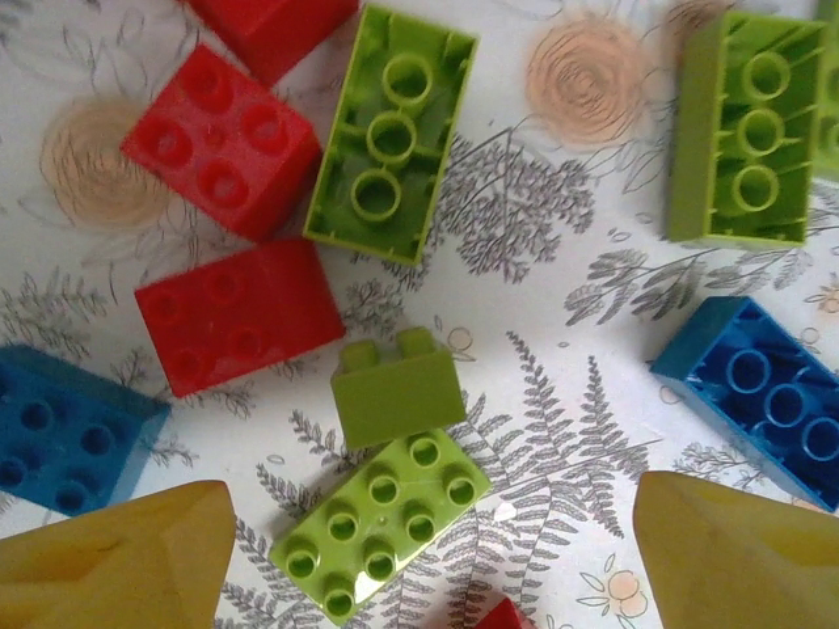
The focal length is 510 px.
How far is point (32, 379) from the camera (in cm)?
13.1
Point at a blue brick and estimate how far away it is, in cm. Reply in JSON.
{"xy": [76, 429], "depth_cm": 13.3}
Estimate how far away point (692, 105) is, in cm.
15.3
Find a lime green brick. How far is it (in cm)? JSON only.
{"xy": [747, 125], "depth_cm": 14.8}
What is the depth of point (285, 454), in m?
0.158
